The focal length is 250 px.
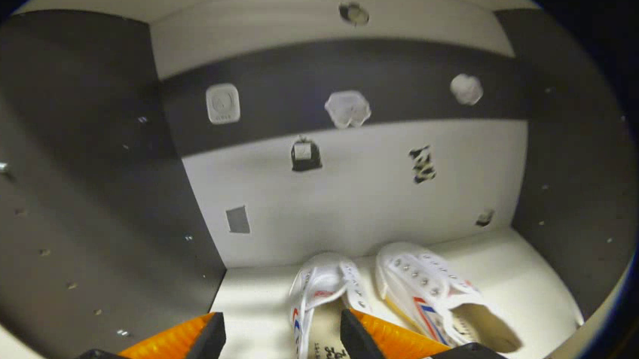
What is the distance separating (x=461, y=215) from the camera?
31.5 centimetres

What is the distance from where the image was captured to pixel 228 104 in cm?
25.3

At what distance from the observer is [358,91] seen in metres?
0.251

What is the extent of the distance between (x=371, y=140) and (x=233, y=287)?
0.946ft

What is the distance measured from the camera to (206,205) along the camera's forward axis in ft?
0.986

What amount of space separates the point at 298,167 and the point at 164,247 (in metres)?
0.182

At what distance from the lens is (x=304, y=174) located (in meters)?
0.289

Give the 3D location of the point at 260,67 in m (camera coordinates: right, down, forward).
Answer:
(-0.059, -0.144, 0.237)

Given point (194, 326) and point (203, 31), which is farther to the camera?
point (203, 31)

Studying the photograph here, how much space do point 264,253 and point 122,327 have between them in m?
0.242

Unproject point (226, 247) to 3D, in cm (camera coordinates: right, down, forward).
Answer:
(-13.8, 11.5, 32.8)

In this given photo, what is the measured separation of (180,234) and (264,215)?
11.5 centimetres

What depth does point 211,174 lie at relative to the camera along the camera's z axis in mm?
284

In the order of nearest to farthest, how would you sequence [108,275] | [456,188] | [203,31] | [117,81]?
[108,275] < [117,81] < [203,31] < [456,188]

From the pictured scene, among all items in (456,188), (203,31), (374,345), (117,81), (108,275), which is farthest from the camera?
(456,188)

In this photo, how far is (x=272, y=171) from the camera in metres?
0.286

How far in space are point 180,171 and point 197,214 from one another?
0.071 m

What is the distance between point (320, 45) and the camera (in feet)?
0.752

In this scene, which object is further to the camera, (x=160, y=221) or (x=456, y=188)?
(x=456, y=188)

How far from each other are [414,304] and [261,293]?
0.198 m

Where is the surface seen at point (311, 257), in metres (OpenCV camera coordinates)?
(-0.009, 0.128, 0.336)

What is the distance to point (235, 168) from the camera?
28.3 cm

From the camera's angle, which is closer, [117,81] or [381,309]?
[117,81]
